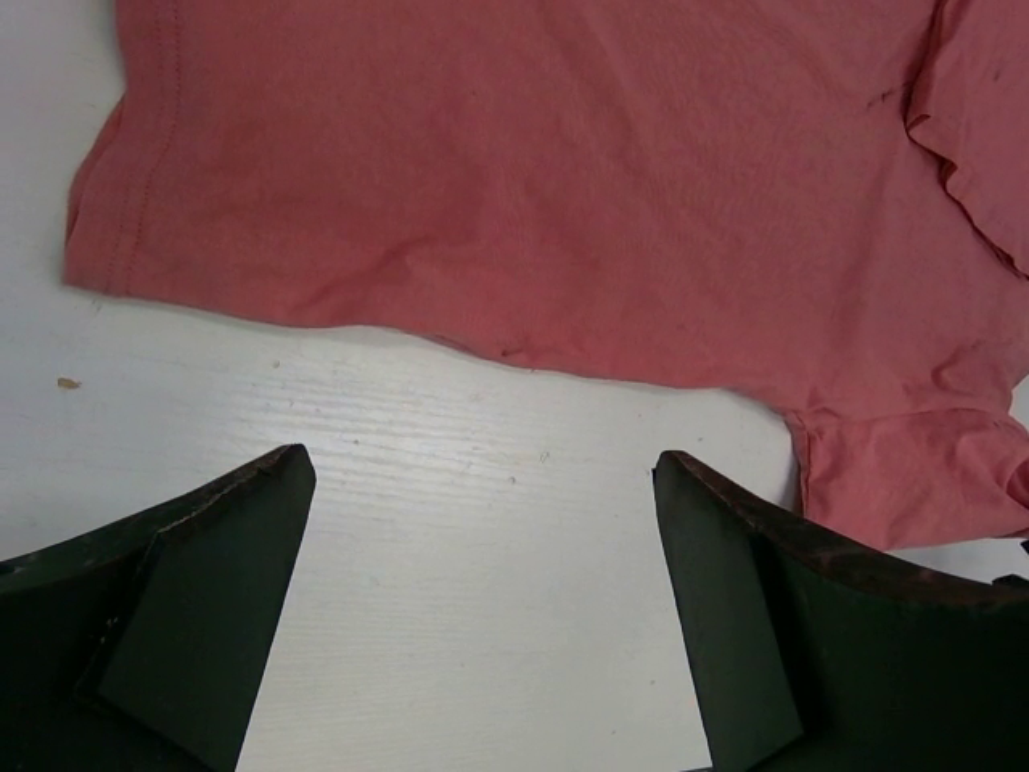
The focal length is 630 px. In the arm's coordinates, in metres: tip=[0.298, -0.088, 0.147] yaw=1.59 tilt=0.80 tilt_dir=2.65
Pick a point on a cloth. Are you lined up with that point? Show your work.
Cloth: at (663, 192)
Going straight down, the gripper lands at: (352, 374)
Error right in the picture ~ 0.151 m
Error up in the picture ~ 0.078 m
Picture right, in the arm's axes = (cos(yaw), sin(yaw)) = (cos(1.59), sin(1.59)) = (-0.019, 1.000)
Picture up, in the arm's axes = (-sin(yaw), cos(yaw)) = (-1.000, -0.019)
Move = error right * picture right + error up * picture up = 0.151 * (-0.019, 1.000) + 0.078 * (-1.000, -0.019) = (-0.081, 0.150) m
Target = tip + move = (0.298, -0.088) + (-0.081, 0.150) = (0.217, 0.062) m
Distance to move = sqrt((-0.081)**2 + 0.150**2) = 0.170 m
Lined up (within 0.02 m)? 0.170 >= 0.02, so no
